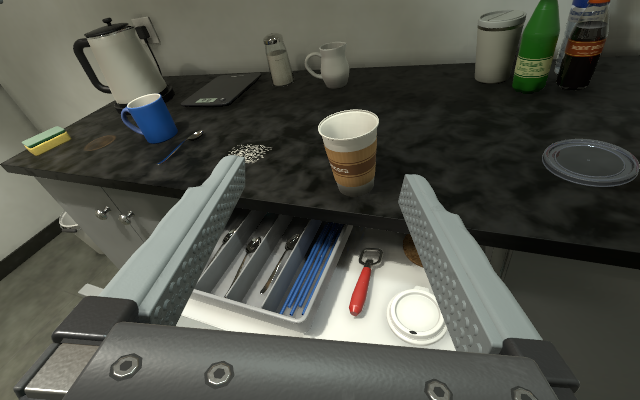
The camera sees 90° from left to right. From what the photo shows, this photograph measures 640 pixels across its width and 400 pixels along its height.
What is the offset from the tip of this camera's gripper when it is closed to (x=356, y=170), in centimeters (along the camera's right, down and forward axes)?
(5.1, -3.2, 29.8)

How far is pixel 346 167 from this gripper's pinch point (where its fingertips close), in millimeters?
300

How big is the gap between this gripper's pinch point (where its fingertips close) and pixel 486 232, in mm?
326

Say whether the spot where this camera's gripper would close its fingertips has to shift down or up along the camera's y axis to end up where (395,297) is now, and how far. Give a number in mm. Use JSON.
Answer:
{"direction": "down", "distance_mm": 161}

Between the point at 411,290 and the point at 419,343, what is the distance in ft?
0.260

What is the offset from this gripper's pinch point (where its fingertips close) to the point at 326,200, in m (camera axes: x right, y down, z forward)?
(0.008, 0.011, 0.345)

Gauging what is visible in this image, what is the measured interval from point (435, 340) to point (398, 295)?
8.0 cm

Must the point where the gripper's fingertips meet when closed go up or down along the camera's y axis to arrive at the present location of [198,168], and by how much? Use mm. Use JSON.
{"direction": "up", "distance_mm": 54}

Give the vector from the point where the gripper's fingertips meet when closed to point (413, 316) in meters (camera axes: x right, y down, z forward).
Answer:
(0.135, 0.182, 0.307)

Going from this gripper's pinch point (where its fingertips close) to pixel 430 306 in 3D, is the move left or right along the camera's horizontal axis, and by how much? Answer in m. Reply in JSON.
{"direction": "right", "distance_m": 0.163}

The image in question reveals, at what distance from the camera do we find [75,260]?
1.827 metres

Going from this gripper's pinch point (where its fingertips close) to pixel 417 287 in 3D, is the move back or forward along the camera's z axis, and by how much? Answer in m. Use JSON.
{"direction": "forward", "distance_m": 0.349}

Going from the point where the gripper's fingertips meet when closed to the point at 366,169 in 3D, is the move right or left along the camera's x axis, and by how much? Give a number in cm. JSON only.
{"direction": "right", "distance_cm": 6.6}

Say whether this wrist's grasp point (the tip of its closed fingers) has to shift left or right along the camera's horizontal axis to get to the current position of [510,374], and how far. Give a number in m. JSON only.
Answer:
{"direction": "right", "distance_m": 0.033}

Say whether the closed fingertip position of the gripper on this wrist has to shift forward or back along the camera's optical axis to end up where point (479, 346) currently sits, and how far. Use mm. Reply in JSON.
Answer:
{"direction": "back", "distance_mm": 86}

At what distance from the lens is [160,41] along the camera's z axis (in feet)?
3.765

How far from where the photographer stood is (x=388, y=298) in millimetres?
518

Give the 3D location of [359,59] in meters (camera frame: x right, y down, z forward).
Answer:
(0.114, -0.405, 0.931)

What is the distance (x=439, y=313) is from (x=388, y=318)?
7.4cm

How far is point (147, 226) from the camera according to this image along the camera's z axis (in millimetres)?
865
